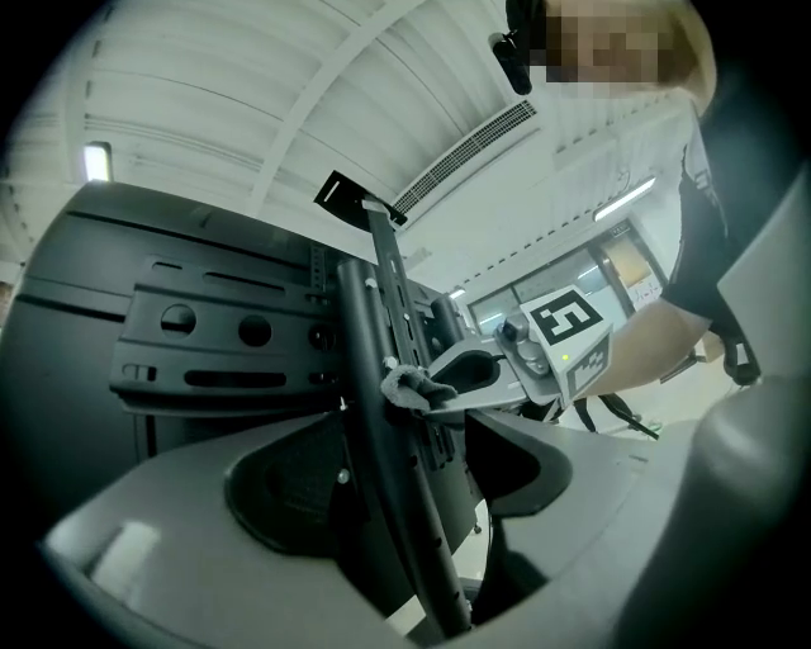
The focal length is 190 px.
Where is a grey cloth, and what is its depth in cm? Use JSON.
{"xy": [407, 385], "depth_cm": 16.2}
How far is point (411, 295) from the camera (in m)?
0.360
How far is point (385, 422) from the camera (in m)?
0.157
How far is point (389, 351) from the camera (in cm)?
18.8
